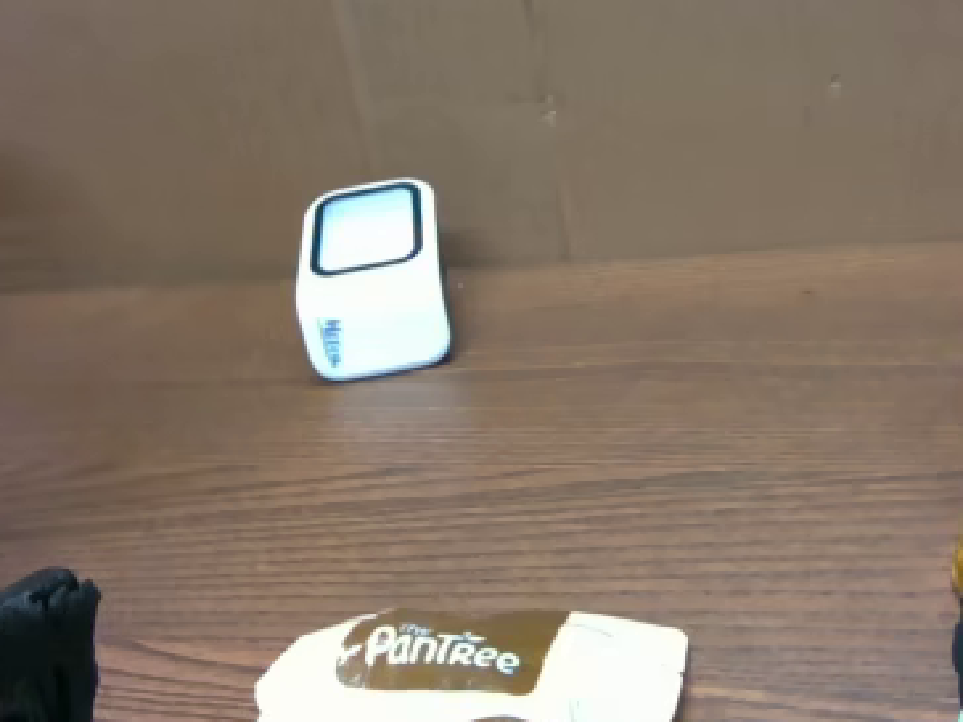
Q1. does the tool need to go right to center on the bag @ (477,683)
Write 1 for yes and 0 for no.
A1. 0

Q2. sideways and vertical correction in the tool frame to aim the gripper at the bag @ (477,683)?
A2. left 23 mm and down 148 mm

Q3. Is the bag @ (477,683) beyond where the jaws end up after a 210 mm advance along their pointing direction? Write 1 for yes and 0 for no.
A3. 0

